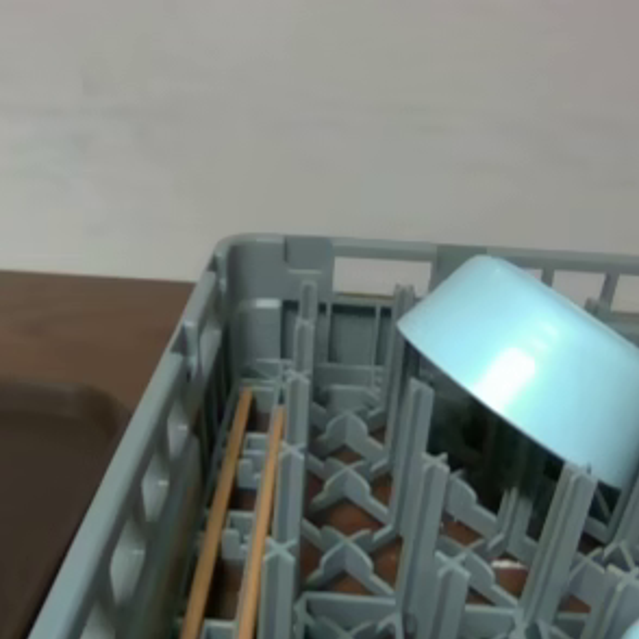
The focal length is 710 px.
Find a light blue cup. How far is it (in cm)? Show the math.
Position in the image: (568, 381)
Edge pixels: (502, 419), (579, 308)
Span in pixels = sqrt((579 - 502)**2 + (419 - 308)**2) = 135 px
Real span ~ 5.2 cm
Depth = focal length * real span / span in pixels = 710 * 5.2 / 135 = 27.3 cm
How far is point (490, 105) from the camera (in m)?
0.537
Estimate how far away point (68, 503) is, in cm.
36.6
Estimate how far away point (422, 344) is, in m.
0.283
